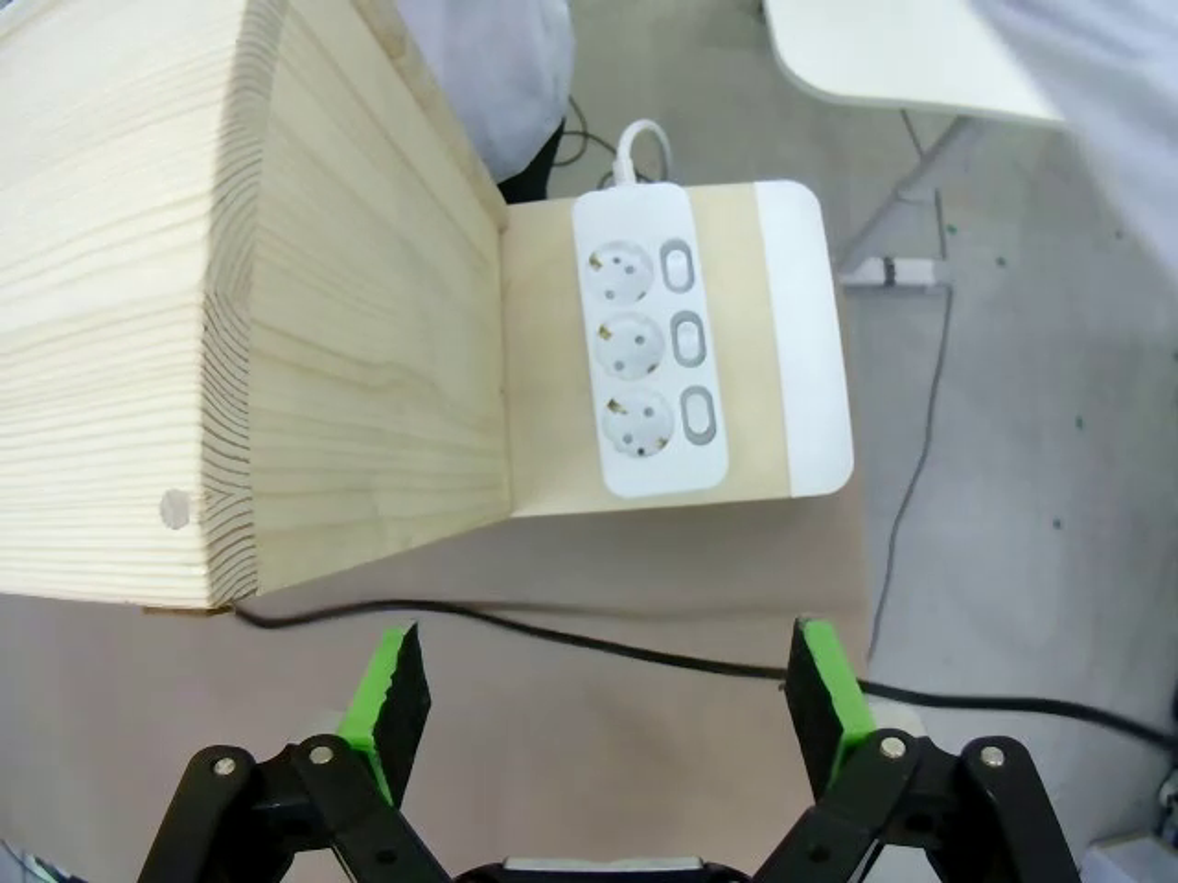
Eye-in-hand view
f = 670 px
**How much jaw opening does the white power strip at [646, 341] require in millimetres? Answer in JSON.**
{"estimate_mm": 68}

